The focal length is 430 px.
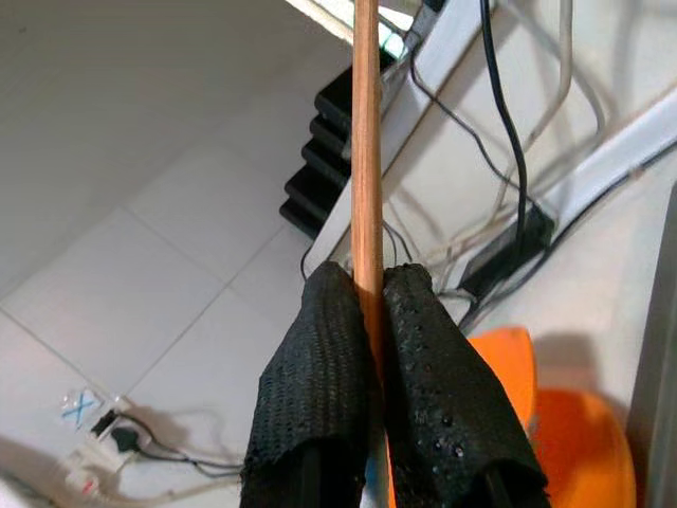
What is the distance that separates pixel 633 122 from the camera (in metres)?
0.393

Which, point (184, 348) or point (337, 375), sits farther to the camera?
point (184, 348)

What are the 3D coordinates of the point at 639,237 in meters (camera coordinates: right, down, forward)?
(0.239, -0.010, 0.334)

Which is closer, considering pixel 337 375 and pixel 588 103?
pixel 337 375

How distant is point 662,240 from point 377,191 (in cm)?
30.7

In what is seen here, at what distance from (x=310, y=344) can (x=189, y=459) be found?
2.553ft

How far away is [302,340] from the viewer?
68 mm

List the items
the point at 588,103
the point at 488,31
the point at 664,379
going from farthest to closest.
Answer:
the point at 588,103 → the point at 488,31 → the point at 664,379

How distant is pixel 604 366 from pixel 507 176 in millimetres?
253

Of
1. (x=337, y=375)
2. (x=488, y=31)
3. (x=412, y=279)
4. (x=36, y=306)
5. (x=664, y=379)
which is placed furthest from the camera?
(x=36, y=306)

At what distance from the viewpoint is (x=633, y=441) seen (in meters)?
0.220

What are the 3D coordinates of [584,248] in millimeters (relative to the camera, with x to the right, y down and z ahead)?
(234, -2, 401)

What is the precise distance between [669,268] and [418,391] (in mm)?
305

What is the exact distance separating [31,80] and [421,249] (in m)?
0.927

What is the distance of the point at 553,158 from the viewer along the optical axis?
18.13 inches

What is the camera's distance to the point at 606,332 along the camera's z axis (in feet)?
0.976

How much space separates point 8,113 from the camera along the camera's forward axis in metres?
0.893

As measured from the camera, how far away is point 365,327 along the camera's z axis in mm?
80

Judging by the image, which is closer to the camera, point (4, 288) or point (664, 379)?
point (664, 379)

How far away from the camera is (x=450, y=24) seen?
399 millimetres

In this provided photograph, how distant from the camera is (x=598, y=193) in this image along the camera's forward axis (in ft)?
1.379

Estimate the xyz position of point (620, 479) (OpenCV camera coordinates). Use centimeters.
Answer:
(12.8, 10.4, 19.2)

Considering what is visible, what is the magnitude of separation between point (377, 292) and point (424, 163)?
20.04 inches
